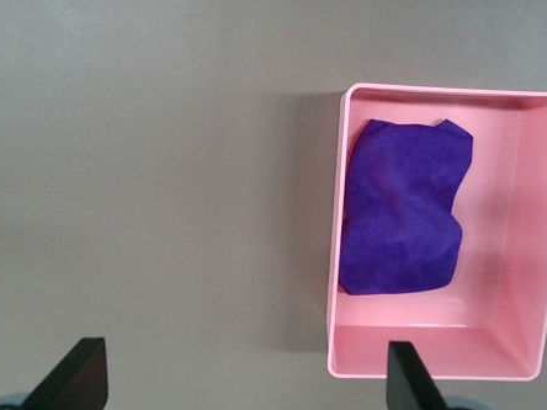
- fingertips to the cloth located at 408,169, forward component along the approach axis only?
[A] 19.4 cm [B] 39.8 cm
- [B] 39.8 cm
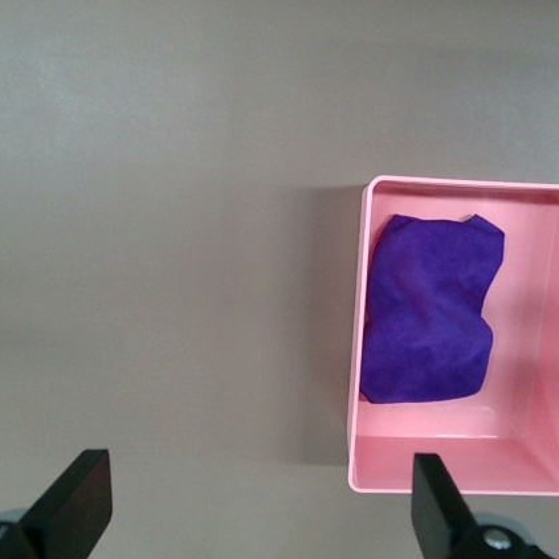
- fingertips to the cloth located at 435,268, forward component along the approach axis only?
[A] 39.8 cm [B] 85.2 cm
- [A] 39.8 cm
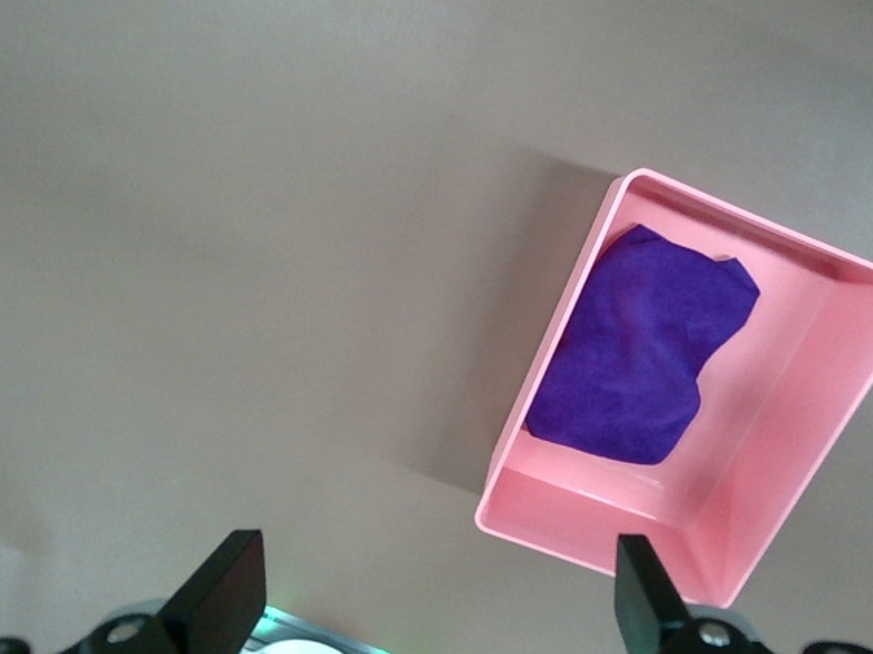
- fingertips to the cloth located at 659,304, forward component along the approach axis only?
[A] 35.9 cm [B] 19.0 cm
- [A] 35.9 cm
